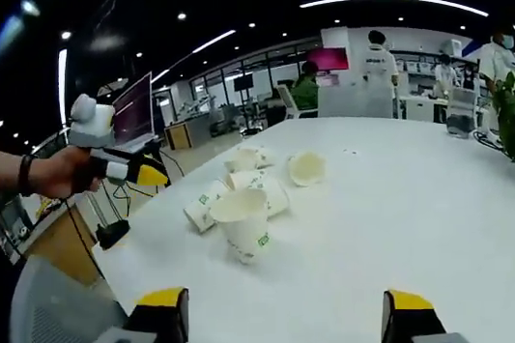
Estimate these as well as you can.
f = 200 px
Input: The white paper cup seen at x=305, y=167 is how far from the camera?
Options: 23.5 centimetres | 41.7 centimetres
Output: 41.7 centimetres
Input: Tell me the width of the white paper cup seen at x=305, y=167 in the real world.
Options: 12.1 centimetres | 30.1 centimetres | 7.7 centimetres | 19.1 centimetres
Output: 7.7 centimetres
